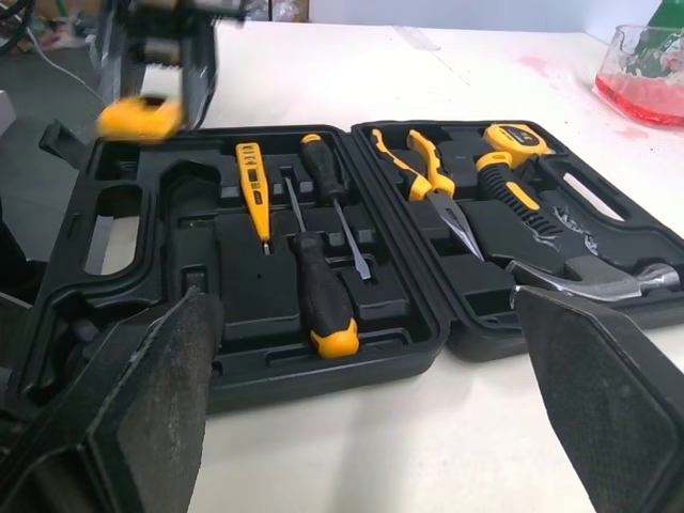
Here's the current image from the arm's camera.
what depth is the yellow tester pen at (250, 162) at
(Unit: inches)
Answer: ~11.8 inches.
Using depth, how far is the yellow tester pen at (250, 162) from the handle at (324, 299)? (Unit: inches)
Answer: ~5.5 inches.
What's the minimum gripper opening that fits around the handle at (324, 299)? (Unit: inches)
Answer: ~0.9 inches.
